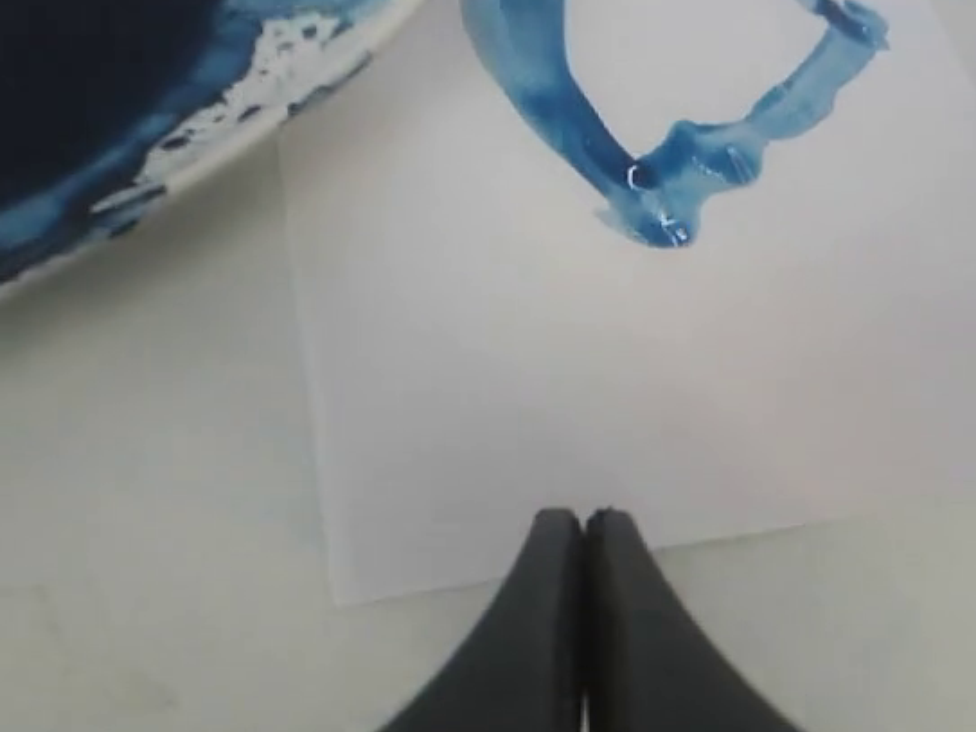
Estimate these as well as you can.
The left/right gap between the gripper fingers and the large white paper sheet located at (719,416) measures 2.9 centimetres to the right.
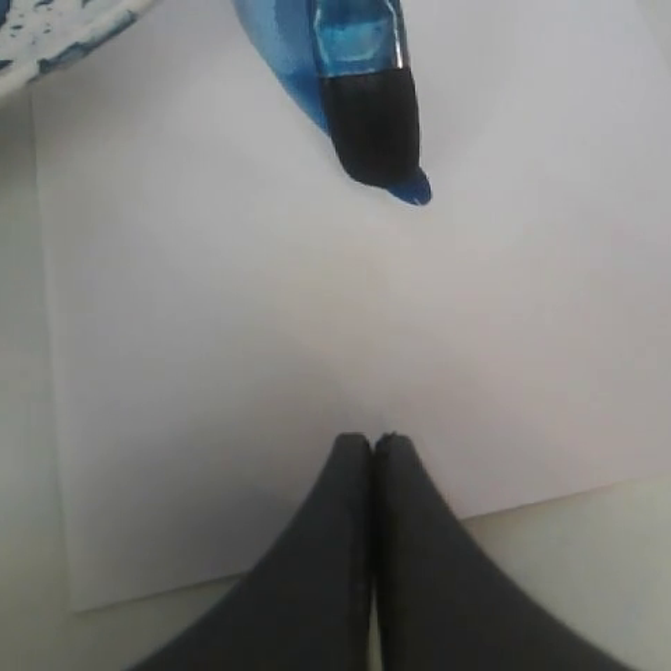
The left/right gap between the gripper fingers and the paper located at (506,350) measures 3.1 centimetres to the right.
